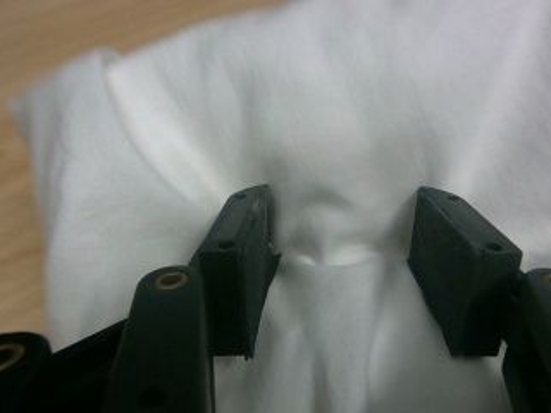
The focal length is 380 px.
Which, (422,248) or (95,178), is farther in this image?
(95,178)

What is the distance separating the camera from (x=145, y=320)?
0.06 metres

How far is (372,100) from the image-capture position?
0.405 feet

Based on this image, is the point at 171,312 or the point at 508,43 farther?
the point at 508,43

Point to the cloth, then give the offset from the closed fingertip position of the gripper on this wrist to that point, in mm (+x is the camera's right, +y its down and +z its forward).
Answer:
[424,104], offset (30, -37, 12)

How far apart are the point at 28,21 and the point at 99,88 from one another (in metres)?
0.17

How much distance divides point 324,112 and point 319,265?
5.0 centimetres

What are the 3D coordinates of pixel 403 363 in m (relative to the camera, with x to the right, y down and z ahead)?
(0.031, 0.038, 0.088)

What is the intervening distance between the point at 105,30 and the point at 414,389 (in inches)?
10.79

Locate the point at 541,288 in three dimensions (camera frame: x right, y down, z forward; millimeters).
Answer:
(49, 15, 64)

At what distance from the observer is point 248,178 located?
0.13 m

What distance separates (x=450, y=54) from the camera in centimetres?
12.8

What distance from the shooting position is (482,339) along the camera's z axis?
0.08m

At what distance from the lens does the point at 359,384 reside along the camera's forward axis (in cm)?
8.8

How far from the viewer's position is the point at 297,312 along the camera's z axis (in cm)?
10.5

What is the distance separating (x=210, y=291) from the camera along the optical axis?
79 mm

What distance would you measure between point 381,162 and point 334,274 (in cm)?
3.9

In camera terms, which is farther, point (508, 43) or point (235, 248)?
point (508, 43)
